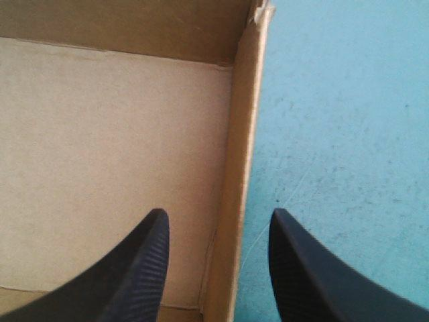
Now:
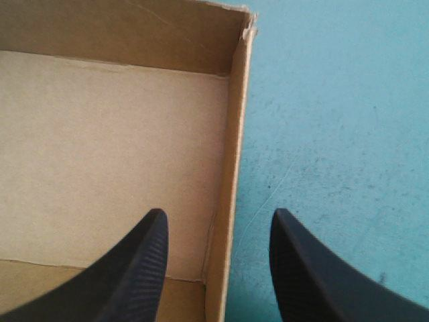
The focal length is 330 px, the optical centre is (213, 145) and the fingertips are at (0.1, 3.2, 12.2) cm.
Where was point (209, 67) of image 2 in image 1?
[208, 55]
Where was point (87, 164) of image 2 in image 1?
[62, 173]
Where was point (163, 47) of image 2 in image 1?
[148, 29]
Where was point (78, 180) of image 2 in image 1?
[51, 193]
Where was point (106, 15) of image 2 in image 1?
out of view
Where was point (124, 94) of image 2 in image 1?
[103, 88]
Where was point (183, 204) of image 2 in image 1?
[177, 221]
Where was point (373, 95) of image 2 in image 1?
[405, 90]
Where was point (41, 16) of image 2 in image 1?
out of view
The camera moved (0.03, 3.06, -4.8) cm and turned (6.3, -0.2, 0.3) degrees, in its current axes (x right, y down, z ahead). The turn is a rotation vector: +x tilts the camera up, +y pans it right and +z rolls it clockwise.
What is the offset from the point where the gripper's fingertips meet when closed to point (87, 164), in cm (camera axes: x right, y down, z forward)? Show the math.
In image 1: (62, 173)
Lens distortion: small
With the camera's turn undone = (62, 173) rotated by (-6.3, 0.2, -0.3) degrees = (61, 211)
Shift in y = 211 - 164 = 47 px
Pixels from centre = 211 - 145 = 66 px
Depth = (focal length × move down - pixels from centre × move ahead) / shift = (330 × 3.06 - 66 × (-4.8)) / 47 = (1009.8 - (-316.8)) / 47 = 1326.6 / 47 = 28.2 cm
Right of the camera = (x - centre x) × depth / focal length = (87 - 213) × 28.2 / 330 = -10.8 cm
Down from the camera = (y - centre y) × depth / focal length = (164 - 145) × 28.2 / 330 = 1.6 cm
From the fingertips = (right, down, depth) - fingertips = (-10.8, 1.6, 28.2) - (0.1, 3.2, 12.2) = (-10.9, -1.6, 16.0) cm
Between the fingers? no
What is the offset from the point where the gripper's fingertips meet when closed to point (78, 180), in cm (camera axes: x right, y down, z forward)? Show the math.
In image 1: (51, 193)
Lens distortion: small
With the camera's turn undone = (51, 193) rotated by (-6.3, 0.2, -0.3) degrees = (49, 232)
Shift in y = 232 - 180 = 52 px
Pixels from centre = 232 - 145 = 87 px
Depth = (focal length × move down - pixels from centre × move ahead) / shift = (330 × 3.06 - 87 × (-4.8)) / 52 = (1009.8 - (-417.6)) / 52 = 1427.4 / 52 = 27.5 cm
Right of the camera = (x - centre x) × depth / focal length = (78 - 213) × 27.5 / 330 = -11.2 cm
Down from the camera = (y - centre y) × depth / focal length = (180 - 145) × 27.5 / 330 = 2.9 cm
From the fingertips = (right, down, depth) - fingertips = (-11.2, 2.9, 27.5) - (0.1, 3.2, 12.2) = (-11.3, -0.3, 15.3) cm
Between the fingers? no
